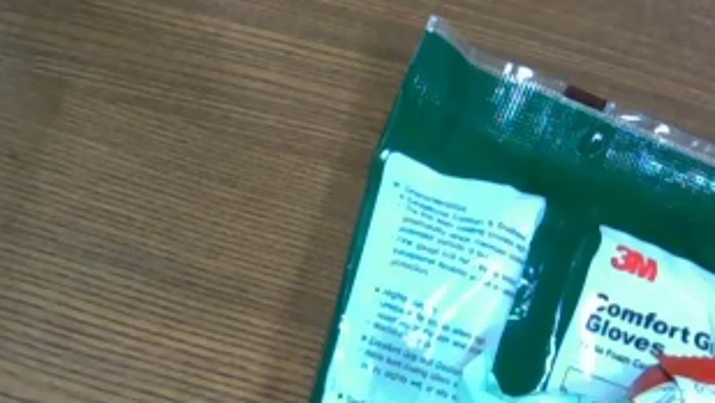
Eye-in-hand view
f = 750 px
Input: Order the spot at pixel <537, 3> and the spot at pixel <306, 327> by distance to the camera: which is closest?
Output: The spot at pixel <306, 327> is nearer.
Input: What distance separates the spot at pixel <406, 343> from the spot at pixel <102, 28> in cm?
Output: Straight line: 13.7 centimetres.
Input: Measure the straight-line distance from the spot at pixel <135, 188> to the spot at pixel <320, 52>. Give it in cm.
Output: Around 7.8 centimetres, point to point.
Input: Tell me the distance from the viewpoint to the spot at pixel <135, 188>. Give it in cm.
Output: Roughly 22.7 centimetres.
